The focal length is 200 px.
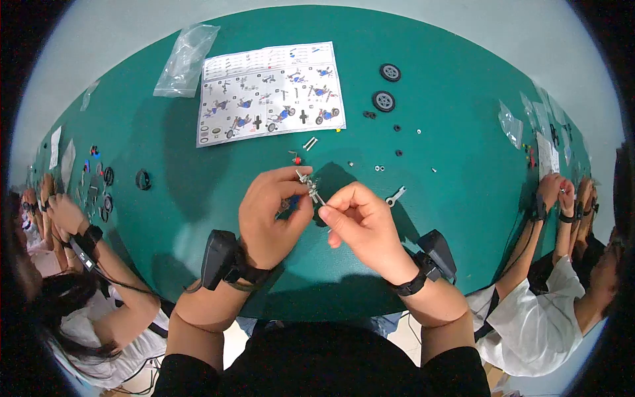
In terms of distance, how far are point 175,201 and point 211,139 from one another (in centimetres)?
11.7

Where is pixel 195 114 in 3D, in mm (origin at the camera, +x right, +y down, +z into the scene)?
(-202, -130, 270)

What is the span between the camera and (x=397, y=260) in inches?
8.31

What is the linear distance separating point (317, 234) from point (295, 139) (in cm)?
13.9

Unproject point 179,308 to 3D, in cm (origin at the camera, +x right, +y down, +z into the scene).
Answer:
(-21.5, 17.6, 22.1)

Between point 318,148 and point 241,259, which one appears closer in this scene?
point 241,259

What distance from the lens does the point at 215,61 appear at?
26.5cm

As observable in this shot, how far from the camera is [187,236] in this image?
27.2 centimetres

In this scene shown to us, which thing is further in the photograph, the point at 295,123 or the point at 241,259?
the point at 295,123

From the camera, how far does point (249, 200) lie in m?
0.196

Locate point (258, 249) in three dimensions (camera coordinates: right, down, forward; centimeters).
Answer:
(-6.2, 5.7, 19.8)

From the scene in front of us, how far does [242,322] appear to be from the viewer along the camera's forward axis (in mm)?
417

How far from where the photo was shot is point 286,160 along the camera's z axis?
28.1 centimetres

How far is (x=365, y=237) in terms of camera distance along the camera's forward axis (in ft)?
0.684

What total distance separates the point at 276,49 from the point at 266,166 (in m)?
0.208

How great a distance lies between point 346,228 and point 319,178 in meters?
0.101

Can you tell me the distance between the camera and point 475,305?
42.9cm

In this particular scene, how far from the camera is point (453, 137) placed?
0.293 metres

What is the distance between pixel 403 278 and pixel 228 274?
0.659 ft

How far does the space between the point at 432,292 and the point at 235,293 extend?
26.6cm
